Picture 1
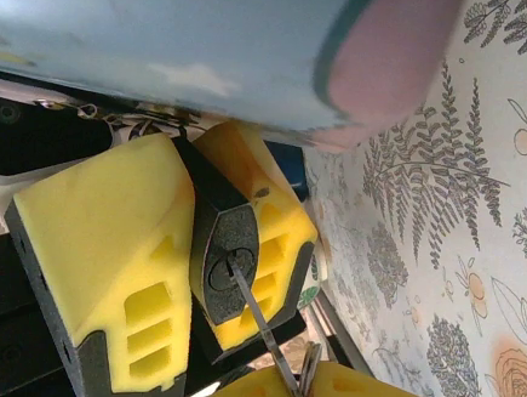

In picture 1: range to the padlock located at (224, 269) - 10 cm
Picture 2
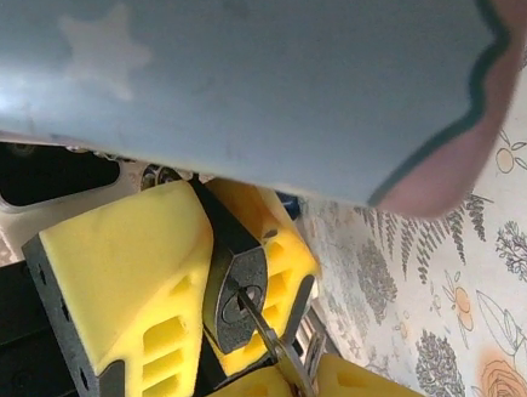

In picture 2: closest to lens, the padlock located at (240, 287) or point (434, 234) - The padlock located at (240, 287)
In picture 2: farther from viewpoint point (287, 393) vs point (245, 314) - Point (245, 314)
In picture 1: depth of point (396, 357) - 30 cm
